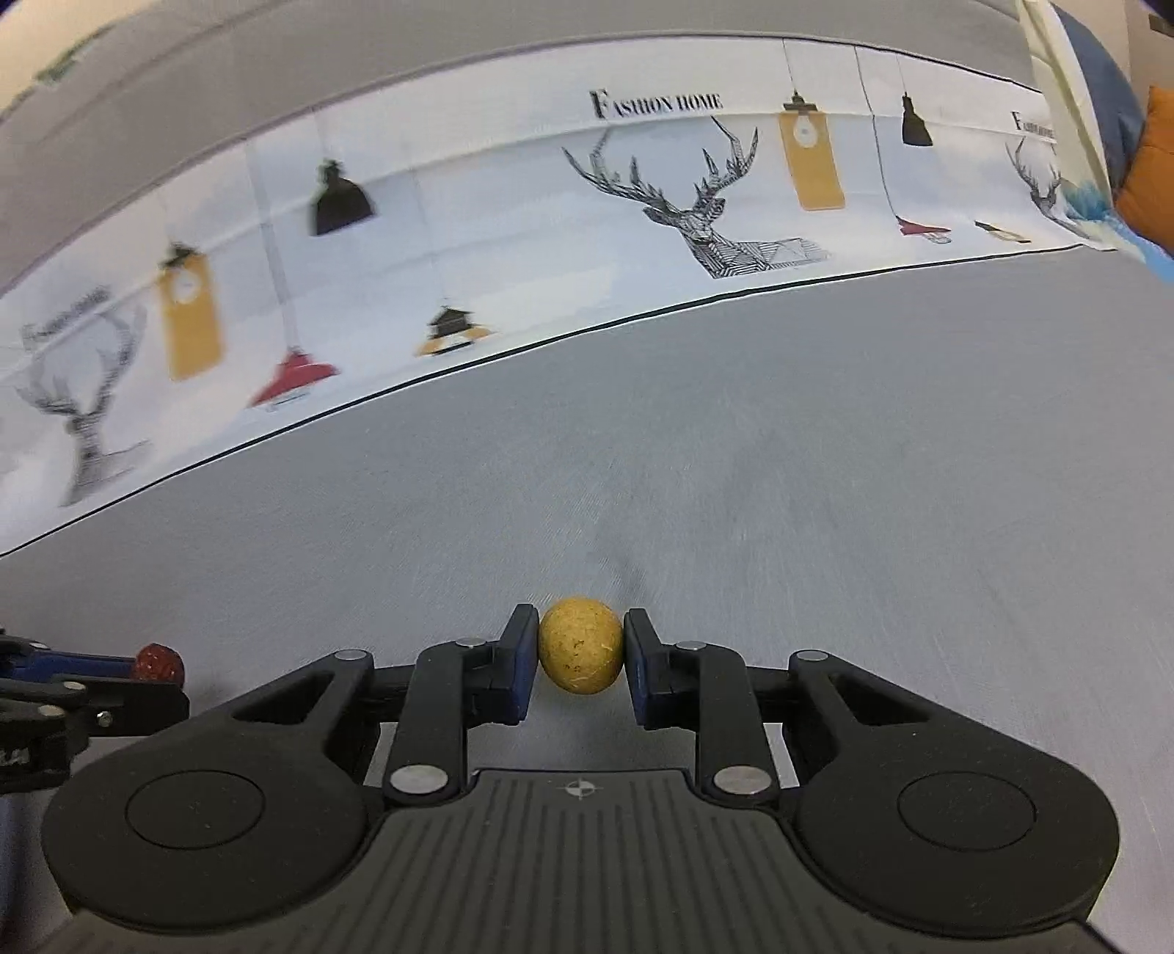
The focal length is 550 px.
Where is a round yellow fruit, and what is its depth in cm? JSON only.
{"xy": [579, 654], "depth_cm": 12.3}
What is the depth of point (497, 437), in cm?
29.2
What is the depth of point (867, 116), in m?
0.424
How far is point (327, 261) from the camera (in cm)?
39.4
